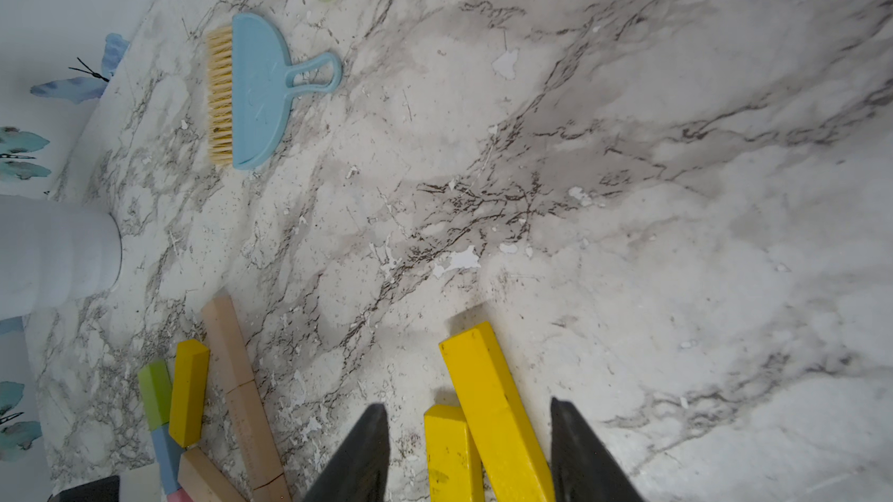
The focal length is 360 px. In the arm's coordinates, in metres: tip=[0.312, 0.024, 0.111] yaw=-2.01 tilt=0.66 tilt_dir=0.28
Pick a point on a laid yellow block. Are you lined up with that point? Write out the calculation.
Laid yellow block: at (452, 456)
Where the gripper would land if it went straight down: (553, 328)
Offset right in the picture ≈ -0.055 m
Offset up in the picture ≈ -0.072 m
Picture right, in the arm's axes = (cos(yaw), sin(yaw)) = (cos(-2.01), sin(-2.01)) = (-0.425, -0.905)
Picture up, in the arm's axes = (-sin(yaw), cos(yaw)) = (0.905, -0.425)
Move = offset right × picture right + offset up × picture up = -0.055 × (-0.425, -0.905) + (-0.072) × (0.905, -0.425) = (-0.042, 0.080) m
New position = tip + move = (0.312, 0.024) + (-0.042, 0.080) = (0.270, 0.104) m
Distance to move = √((-0.042)² + 0.080²) = 0.090 m
Lined up (within 0.02 m)? 0.090 ≥ 0.02, so no
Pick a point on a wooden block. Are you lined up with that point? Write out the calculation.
Wooden block: at (208, 486)
Where the gripper would land if it went straight down: (553, 328)
Offset right in the picture ≈ -0.311 m
Offset up in the picture ≈ -0.171 m
Picture right, in the arm's axes = (cos(yaw), sin(yaw)) = (cos(-2.01), sin(-2.01)) = (-0.425, -0.905)
Picture up, in the arm's axes = (-sin(yaw), cos(yaw)) = (0.905, -0.425)
Move = offset right × picture right + offset up × picture up = -0.311 × (-0.425, -0.905) + (-0.171) × (0.905, -0.425) = (-0.023, 0.354) m
New position = tip + move = (0.312, 0.024) + (-0.023, 0.354) = (0.289, 0.378) m
Distance to move = √((-0.023)² + 0.354²) = 0.355 m
Lined up (within 0.02 m)? 0.355 ≥ 0.02, so no
